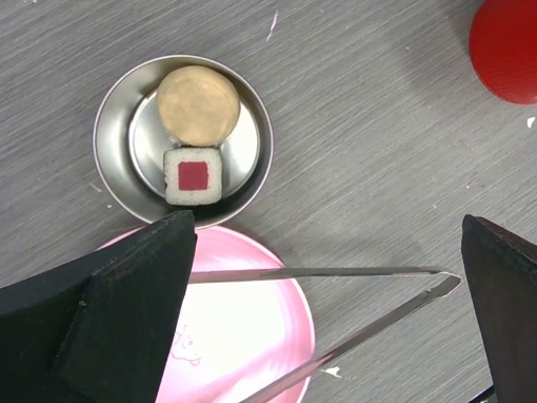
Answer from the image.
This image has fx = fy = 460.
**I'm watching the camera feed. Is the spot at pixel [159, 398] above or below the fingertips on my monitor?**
below

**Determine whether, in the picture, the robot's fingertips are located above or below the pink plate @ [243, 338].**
above

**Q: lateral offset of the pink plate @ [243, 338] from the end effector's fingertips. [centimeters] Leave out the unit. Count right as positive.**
-7.1

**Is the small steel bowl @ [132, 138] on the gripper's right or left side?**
left

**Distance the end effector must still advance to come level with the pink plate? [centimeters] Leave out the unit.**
4.9

